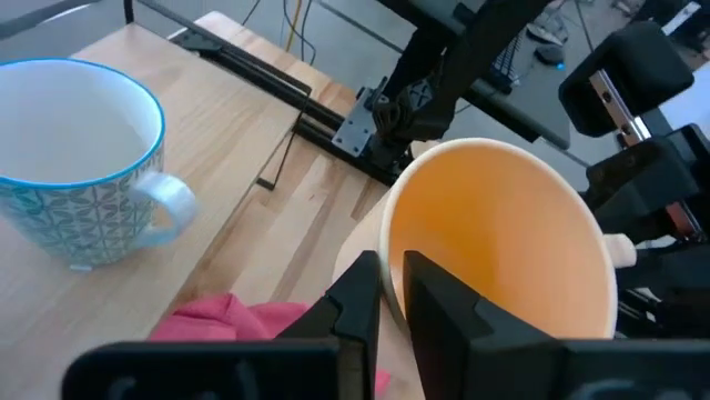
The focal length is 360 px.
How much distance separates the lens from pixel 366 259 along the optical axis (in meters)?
0.098

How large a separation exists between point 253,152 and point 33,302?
0.191 m

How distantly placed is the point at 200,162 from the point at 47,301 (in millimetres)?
144

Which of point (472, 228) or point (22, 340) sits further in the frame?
point (22, 340)

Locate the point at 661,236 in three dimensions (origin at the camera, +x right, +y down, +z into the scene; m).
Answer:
(0.154, 0.016, 0.181)

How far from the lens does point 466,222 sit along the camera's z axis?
165 mm

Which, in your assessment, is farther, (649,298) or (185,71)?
(649,298)

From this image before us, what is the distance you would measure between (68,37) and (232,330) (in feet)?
6.244

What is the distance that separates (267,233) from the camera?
18.25 inches

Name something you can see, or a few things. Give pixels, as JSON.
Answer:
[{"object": "white mug", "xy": [77, 177]}]

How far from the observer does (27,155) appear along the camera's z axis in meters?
0.185

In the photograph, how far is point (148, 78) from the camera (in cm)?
34.2

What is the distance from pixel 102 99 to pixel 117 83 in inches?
0.52

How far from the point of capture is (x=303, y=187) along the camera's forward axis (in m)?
0.527

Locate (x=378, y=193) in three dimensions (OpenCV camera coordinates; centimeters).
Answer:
(3.3, -1.6, 57.8)

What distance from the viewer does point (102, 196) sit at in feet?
0.550

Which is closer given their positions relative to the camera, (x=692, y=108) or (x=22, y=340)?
(x=22, y=340)

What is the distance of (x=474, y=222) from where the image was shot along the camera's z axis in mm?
163
